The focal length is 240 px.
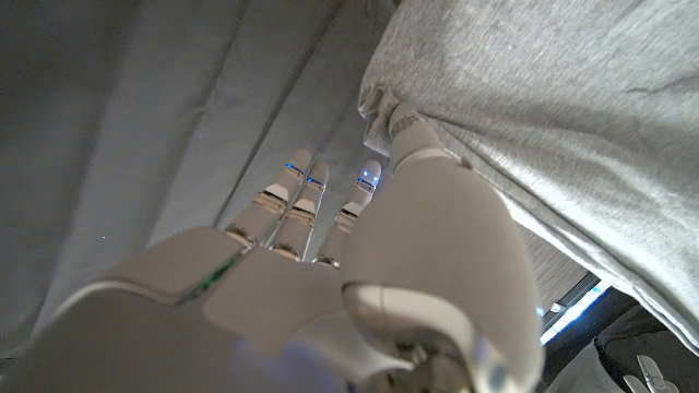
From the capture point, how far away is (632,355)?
33.27 inches

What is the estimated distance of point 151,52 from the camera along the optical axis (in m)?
0.282

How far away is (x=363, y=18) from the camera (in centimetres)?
37.5

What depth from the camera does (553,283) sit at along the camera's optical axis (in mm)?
1493

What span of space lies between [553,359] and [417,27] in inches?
74.60

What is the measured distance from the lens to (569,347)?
1.334 m

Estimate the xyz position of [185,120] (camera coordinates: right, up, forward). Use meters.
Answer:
(-0.218, 0.103, 0.329)

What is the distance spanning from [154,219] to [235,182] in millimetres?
127

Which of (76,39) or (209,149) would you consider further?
(209,149)

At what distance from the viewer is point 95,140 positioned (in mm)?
297

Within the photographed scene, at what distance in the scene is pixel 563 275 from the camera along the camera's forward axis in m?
1.487

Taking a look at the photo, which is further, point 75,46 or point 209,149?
point 209,149

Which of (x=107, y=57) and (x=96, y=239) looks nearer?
(x=107, y=57)

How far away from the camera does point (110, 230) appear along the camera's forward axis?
1.157ft

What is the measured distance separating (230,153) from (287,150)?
9.0cm

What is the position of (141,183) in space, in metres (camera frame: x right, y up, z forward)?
(-0.288, 0.024, 0.342)

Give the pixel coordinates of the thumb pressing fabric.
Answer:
[568,120]

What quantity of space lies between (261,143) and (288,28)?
15.7cm
